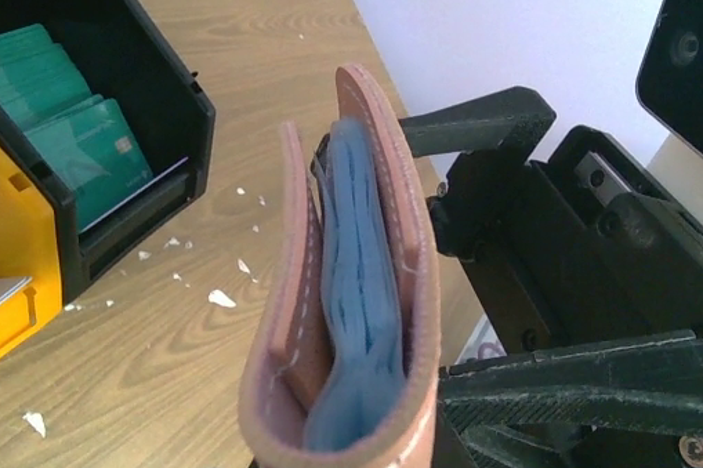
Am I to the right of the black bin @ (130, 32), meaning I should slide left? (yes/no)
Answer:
yes
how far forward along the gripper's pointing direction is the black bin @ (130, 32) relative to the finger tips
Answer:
9.6 in.
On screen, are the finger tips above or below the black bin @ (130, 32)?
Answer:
Below.
